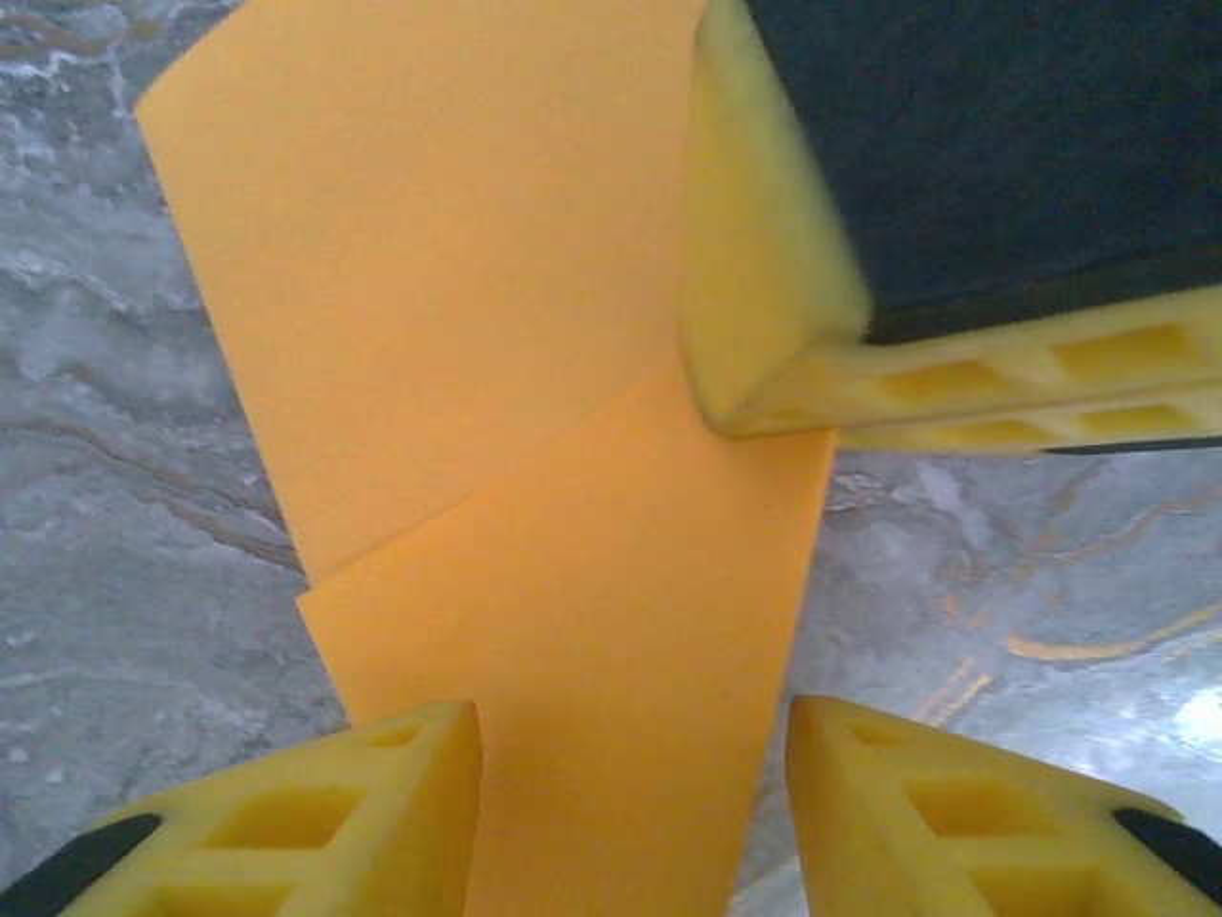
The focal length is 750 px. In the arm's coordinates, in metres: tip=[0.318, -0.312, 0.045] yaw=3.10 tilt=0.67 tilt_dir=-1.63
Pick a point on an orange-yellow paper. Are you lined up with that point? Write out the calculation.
Orange-yellow paper: pixel (608, 597)
Going straight down, the gripper lands at: (630, 739)
Gap right in the picture ~ -0.003 m
Gap up in the picture ~ 0.018 m
Picture right, in the arm's axes = (cos(yaw), sin(yaw)) = (cos(3.10), sin(3.10)) = (-0.999, 0.042)
Picture up, in the arm's axes = (-sin(yaw), cos(yaw)) = (-0.042, -0.999)
Move = gap right * picture right + gap up * picture up = -0.003 * (-0.999, 0.042) + 0.018 * (-0.042, -0.999) = (0.002, -0.018) m
Goal = tip + move = (0.318, -0.312) + (0.002, -0.018) = (0.320, -0.330) m
Distance to move = sqrt(0.002**2 + (-0.018)**2) = 0.018 m
Lined up (within 0.02 m)? 0.018 < 0.02, so yes
